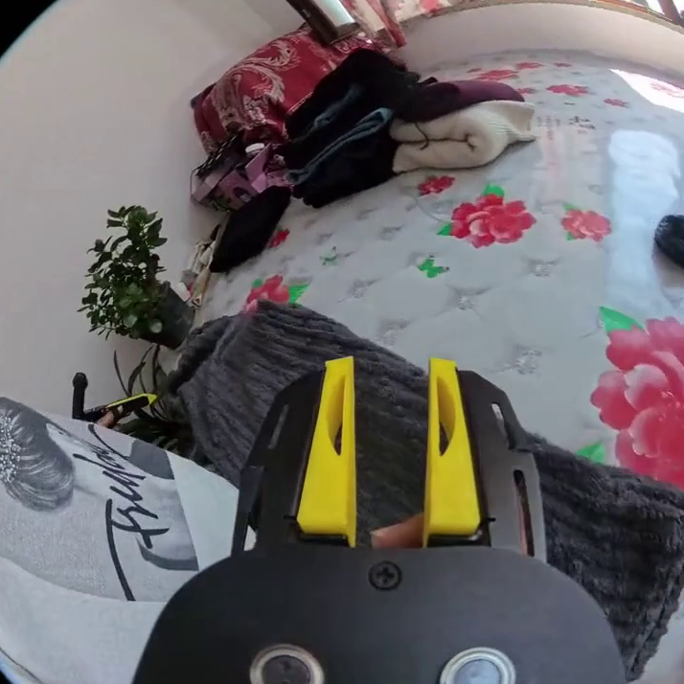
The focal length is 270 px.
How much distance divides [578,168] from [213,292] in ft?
3.97

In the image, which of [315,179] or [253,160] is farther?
[253,160]

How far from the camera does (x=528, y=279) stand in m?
0.33

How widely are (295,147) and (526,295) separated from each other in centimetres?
72.7

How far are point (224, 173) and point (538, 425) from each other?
146.4 cm

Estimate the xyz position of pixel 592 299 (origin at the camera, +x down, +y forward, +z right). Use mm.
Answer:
(-66, 260, 328)

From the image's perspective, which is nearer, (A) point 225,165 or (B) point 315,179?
(B) point 315,179

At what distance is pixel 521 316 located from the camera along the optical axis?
12.36 inches

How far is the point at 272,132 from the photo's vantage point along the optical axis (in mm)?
953

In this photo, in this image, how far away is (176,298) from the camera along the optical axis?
0.93 m

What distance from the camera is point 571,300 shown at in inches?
10.96

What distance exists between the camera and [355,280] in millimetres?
543

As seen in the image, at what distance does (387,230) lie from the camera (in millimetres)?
564

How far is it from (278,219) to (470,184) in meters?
0.70

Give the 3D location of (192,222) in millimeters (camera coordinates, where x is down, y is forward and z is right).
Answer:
(-678, 1335, -849)

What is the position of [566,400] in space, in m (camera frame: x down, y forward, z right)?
(0.062, 0.235, 0.255)

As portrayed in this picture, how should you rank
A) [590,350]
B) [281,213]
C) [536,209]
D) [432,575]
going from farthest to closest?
[281,213]
[536,209]
[590,350]
[432,575]

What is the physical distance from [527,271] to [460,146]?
0.37 m

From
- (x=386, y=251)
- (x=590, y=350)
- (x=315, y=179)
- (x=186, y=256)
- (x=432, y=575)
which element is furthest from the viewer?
(x=186, y=256)

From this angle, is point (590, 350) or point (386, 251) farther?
point (386, 251)

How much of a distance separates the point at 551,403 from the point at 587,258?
9.24 inches

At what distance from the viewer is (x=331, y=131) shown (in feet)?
1.97

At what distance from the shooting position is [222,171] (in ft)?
3.60
